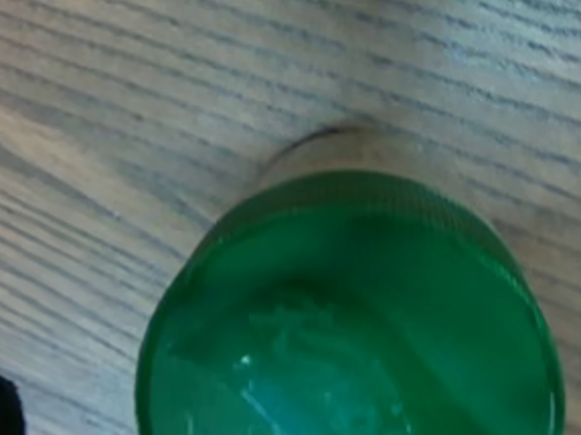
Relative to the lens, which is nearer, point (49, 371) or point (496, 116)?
point (496, 116)

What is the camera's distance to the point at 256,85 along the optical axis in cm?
17.4

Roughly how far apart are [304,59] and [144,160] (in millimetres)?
52

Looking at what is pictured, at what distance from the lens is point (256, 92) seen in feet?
0.573

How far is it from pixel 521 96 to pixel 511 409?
0.315ft

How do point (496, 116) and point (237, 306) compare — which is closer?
point (237, 306)

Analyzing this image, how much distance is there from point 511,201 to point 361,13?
0.064 m

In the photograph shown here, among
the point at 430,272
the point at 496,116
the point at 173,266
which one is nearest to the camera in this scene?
the point at 430,272

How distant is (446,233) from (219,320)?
0.035m

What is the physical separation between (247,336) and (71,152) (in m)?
0.109

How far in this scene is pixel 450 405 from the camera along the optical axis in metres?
0.096

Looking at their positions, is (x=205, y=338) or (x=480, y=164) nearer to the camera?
(x=205, y=338)

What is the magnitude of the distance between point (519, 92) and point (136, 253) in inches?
4.48

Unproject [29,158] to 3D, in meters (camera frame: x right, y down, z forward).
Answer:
(-0.072, -0.017, 0.188)

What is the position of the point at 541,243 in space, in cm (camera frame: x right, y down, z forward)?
(6.8, 0.7, 17.4)

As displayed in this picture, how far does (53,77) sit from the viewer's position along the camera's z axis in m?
0.181

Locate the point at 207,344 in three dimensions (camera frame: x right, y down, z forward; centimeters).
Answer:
(-1.2, 1.9, 9.9)

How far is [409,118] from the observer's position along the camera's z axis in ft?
0.560

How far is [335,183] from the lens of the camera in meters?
0.106

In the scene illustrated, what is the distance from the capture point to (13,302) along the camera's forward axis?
0.199 metres

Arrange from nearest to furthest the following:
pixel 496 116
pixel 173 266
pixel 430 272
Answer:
1. pixel 430 272
2. pixel 496 116
3. pixel 173 266

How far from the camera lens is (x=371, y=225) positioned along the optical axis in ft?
0.308

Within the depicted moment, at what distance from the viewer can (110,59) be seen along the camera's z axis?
178 mm
